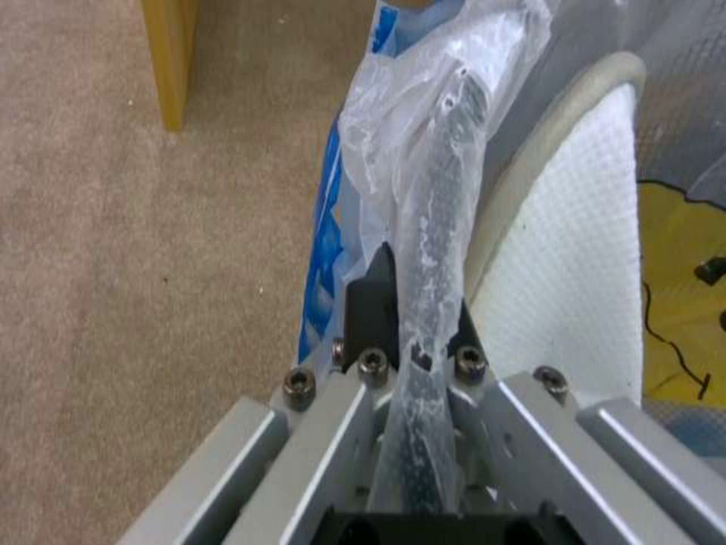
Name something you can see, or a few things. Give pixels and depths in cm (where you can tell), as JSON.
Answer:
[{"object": "white slipper", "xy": [575, 266], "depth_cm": 14.8}, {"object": "crinkly plastic liner", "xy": [423, 152]}]

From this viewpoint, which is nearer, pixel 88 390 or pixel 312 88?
pixel 88 390

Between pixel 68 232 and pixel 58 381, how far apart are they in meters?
0.145

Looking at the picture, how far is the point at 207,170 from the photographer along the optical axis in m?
0.523

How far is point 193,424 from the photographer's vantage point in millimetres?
372

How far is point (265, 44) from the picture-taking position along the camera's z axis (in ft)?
2.272

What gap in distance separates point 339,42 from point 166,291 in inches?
20.48

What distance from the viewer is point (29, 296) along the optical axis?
1.282ft

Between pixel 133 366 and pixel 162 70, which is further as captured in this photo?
pixel 162 70

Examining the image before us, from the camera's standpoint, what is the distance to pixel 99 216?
452 millimetres

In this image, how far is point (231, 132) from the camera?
568 mm

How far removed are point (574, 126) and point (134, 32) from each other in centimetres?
72.6

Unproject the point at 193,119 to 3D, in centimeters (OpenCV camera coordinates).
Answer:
(-26.1, -17.7, 56.5)

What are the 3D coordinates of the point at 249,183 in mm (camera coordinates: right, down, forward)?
(-165, -97, 530)

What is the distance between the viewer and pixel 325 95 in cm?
66.1

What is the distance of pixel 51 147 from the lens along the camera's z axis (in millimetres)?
482

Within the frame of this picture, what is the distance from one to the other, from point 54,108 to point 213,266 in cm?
30.3

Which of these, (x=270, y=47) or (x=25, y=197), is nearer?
(x=25, y=197)
